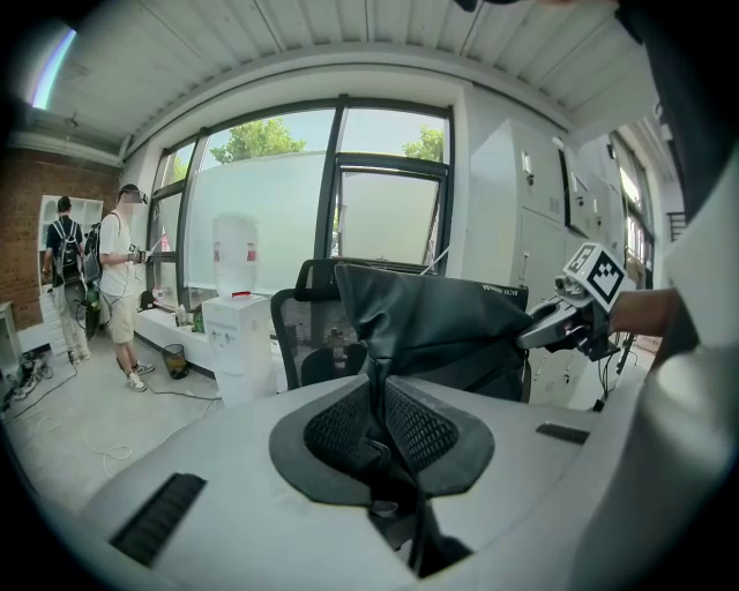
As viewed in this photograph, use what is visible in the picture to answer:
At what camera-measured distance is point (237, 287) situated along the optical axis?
813 mm

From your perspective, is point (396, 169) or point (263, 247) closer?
point (396, 169)

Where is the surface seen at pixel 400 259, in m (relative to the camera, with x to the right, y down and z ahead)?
(0.246, -0.310, 1.498)

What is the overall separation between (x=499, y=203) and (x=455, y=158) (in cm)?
77.2

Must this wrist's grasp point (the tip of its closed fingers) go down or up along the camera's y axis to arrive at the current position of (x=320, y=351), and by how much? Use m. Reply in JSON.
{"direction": "down", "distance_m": 0.169}

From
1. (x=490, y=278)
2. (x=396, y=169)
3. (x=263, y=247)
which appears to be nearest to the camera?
(x=490, y=278)

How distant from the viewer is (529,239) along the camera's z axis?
522mm

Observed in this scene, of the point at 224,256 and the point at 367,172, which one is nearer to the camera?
the point at 224,256

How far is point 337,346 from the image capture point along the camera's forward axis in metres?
0.673

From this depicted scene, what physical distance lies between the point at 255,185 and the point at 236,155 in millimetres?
506

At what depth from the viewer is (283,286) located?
4.357 ft

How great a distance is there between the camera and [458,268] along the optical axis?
1007mm

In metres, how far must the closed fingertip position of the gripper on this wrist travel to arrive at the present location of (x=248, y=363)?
1.044

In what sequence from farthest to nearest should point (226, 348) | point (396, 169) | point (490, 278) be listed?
point (396, 169) > point (226, 348) > point (490, 278)

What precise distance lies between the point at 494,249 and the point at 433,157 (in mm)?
1024

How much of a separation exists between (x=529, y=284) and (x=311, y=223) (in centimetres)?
137.8

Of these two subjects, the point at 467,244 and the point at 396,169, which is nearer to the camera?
the point at 467,244

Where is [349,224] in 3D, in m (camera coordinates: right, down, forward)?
(-0.191, -0.591, 1.404)

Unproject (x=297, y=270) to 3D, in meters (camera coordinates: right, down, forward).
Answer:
(-0.586, -0.186, 1.299)

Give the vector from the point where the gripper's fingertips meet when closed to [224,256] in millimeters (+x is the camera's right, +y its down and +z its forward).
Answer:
(-774, -249, 627)

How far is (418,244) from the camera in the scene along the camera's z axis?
4.678ft

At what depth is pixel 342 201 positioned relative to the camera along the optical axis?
1312mm

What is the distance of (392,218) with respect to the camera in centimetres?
134.8

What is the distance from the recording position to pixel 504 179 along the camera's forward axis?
56.0 centimetres

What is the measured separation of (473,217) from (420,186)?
0.595 meters

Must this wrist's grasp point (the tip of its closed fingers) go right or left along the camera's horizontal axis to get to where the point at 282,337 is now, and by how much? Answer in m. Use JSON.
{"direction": "left", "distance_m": 0.343}

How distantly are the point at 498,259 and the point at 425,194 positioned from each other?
892 millimetres
